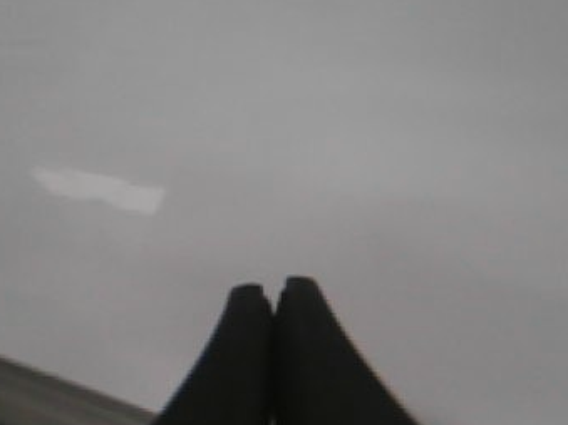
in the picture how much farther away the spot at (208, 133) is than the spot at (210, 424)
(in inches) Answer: About 5.0 inches.
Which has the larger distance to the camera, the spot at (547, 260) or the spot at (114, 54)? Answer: The spot at (114, 54).
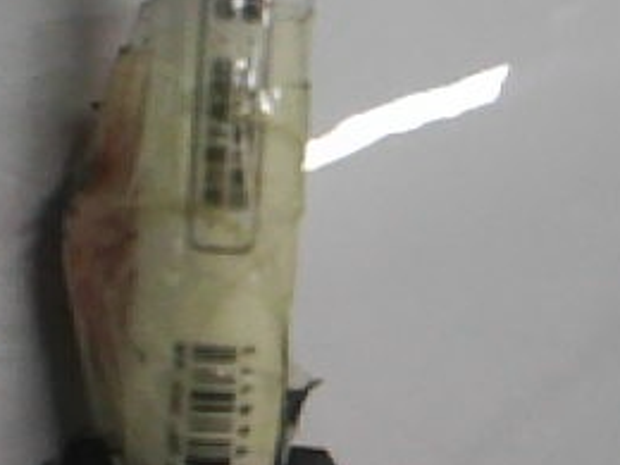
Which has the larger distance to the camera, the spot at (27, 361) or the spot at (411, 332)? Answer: The spot at (411, 332).
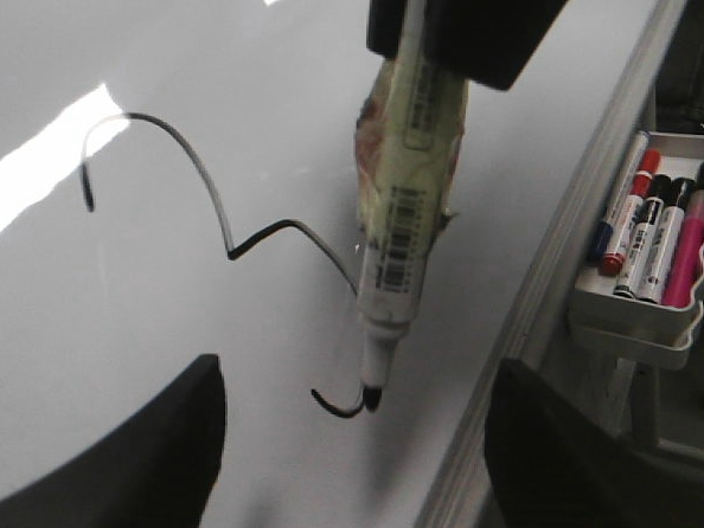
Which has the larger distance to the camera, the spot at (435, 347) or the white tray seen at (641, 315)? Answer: The white tray seen at (641, 315).
